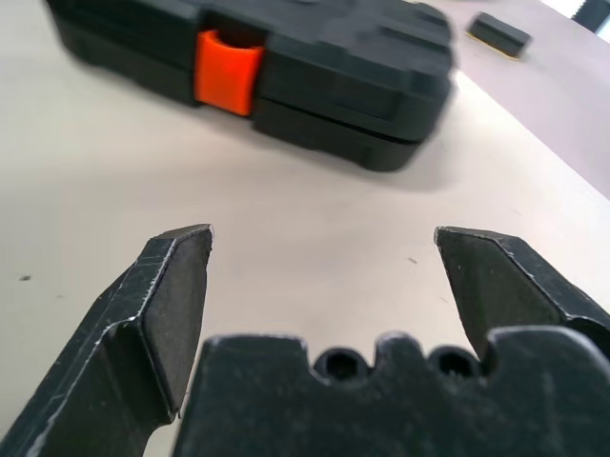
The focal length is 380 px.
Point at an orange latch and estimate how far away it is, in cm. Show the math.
Pixel: (225, 69)
Endpoints: (195, 66), (254, 78)
Span in pixels = sqrt((254 - 195)^2 + (78 - 66)^2) = 60 px
Physical span ≈ 3.4 cm
Distance = focal length * physical span / span in pixels = 380 * 3.4 / 60 = 21.5 cm
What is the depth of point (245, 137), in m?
0.229
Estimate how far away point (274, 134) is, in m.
0.235
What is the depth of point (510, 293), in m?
0.071
